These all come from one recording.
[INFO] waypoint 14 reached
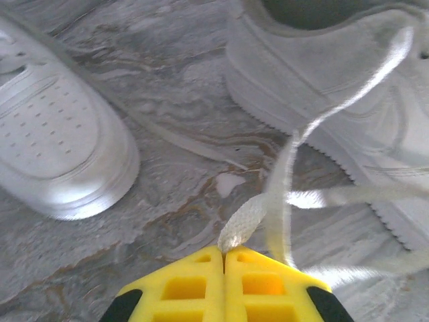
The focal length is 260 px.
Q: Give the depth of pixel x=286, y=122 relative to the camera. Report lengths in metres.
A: Looks like 0.190 m.
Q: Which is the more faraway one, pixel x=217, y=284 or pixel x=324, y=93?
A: Pixel x=324, y=93, I'd say.
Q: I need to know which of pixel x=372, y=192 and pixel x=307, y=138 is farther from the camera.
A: I'd go with pixel x=307, y=138.
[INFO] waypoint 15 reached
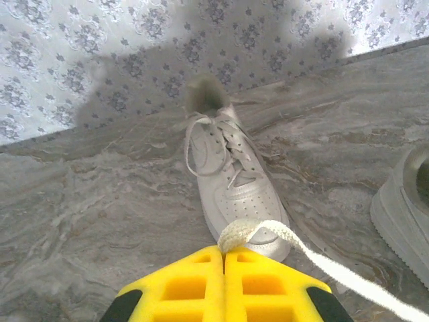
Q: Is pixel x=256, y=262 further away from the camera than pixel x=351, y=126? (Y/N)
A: N
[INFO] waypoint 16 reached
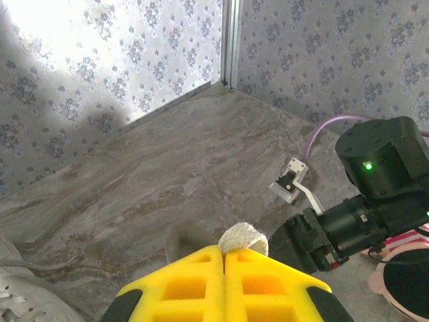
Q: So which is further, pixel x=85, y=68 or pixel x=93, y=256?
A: The farther one is pixel x=85, y=68.
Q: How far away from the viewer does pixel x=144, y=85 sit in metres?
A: 0.640 m or so.
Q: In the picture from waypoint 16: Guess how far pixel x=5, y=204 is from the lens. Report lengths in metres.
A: The camera is 0.474 m from pixel x=5, y=204.
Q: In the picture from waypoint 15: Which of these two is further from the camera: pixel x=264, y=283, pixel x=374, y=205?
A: Pixel x=374, y=205 is farther.
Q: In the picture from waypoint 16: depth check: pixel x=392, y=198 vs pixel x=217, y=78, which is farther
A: Probably pixel x=217, y=78.
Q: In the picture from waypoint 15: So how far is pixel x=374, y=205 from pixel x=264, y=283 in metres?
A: They're about 0.319 m apart.
